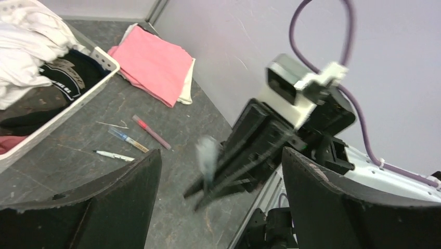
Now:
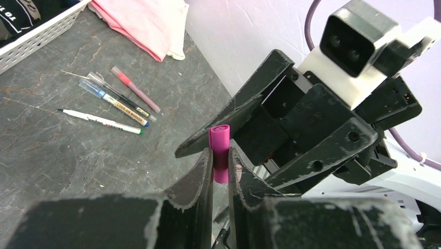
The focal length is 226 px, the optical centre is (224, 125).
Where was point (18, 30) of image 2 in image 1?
[71, 98]
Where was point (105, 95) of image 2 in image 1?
[127, 138]
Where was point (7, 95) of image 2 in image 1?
[60, 142]
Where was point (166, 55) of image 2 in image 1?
[176, 102]
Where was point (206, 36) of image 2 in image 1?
[211, 82]
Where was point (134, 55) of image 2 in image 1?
[150, 104]
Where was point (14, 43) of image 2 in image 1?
[68, 108]
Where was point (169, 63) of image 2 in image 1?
[179, 107]
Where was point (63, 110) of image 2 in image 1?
[96, 151]
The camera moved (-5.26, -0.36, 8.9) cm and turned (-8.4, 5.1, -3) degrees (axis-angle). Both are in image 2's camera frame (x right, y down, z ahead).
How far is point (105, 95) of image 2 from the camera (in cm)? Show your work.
Same point in image 1: (127, 138)
Lens distortion: small
With the camera's turn undone = (127, 138) rotated by (8.4, -5.1, 3) degrees = (102, 99)
Disparity in y = 99 − 95 = 4 px, too small to triangulate
Depth ≈ 38.8 cm
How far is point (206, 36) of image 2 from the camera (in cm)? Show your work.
Same point in image 1: (211, 82)
Lens distortion: small
With the camera's turn undone = (211, 82) rotated by (8.4, -5.1, 3) degrees = (193, 45)
Disparity in x = 193 − 206 = -13 px
Pixels from centre = 193 − 224 = -31 px
Depth = (focal length × move right − pixels from centre × move ahead) ÷ disparity = (226 × (-5.26) − (-31) × 8.9) ÷ (-13) = (-1188.76 − (-275.9)) ÷ (-13) = -912.86 ÷ (-13) = 70.2 cm
